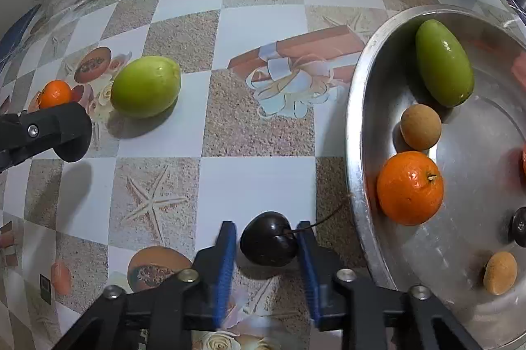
[request] A speaker who always confuses left and right asks for 'the left one' of the stemmed dark cherry seen at (269, 240) and the long green fruit seen at (445, 69) in this picture. Which do they actually want, the long green fruit seen at (445, 69) or the stemmed dark cherry seen at (269, 240)?
[reply] the long green fruit
[request] If something were placed exactly halfway between the long green fruit seen at (445, 69) and the stemmed dark cherry seen at (269, 240), would it appear to the left of the long green fruit seen at (445, 69)?
[reply] yes
[request] If the picture stays fixed, which way must the frame move to put the round metal dish seen at (359, 112) in the centre, left or right?
[reply] right
